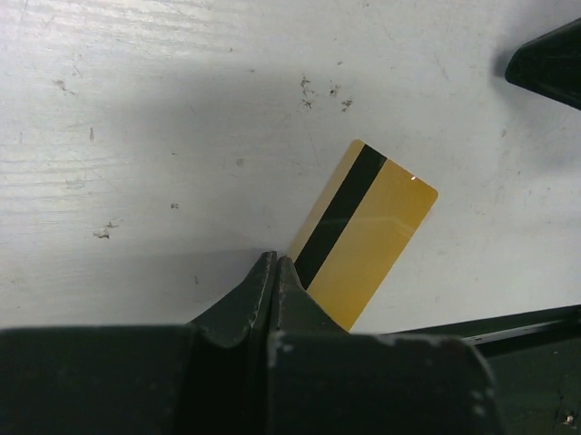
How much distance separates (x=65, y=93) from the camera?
109mm

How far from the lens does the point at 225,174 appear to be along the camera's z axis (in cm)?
13.3

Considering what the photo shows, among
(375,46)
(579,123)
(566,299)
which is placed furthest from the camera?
(566,299)

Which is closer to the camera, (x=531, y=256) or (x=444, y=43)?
(x=444, y=43)

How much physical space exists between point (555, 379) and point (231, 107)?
29.6 cm

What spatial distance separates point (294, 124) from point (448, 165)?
0.076 meters

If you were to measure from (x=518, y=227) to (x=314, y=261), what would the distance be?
117 millimetres

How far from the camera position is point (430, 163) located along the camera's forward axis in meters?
0.158

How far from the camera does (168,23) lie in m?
0.110

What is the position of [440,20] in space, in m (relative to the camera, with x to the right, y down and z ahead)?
(0.058, -0.077, 0.135)

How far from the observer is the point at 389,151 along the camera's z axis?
0.149 m

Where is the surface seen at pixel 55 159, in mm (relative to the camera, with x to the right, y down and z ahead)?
(-75, -20, 115)

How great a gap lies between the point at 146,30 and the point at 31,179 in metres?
0.061

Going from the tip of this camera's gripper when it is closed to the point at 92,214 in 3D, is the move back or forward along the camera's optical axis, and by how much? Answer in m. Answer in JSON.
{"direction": "back", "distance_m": 0.025}

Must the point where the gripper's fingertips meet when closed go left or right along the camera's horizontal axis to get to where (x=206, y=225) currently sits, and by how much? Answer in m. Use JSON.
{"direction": "left", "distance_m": 0.027}

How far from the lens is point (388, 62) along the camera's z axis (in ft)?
0.443

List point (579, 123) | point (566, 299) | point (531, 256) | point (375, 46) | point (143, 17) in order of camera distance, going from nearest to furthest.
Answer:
point (143, 17) < point (375, 46) < point (579, 123) < point (531, 256) < point (566, 299)

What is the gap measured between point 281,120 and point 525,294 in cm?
18.4

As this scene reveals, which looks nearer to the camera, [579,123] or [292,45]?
[292,45]

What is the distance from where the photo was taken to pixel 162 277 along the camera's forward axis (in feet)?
0.461

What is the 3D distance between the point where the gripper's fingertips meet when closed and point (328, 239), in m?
0.025

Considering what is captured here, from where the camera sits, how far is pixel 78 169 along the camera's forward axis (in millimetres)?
117

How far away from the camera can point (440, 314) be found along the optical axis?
196 millimetres

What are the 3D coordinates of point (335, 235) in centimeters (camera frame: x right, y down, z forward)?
(2.0, 0.6, 15.6)

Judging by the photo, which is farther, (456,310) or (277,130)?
(456,310)

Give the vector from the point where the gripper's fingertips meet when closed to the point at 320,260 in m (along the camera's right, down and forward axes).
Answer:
(0.019, 0.000, 0.009)

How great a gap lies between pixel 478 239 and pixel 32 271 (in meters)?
0.199
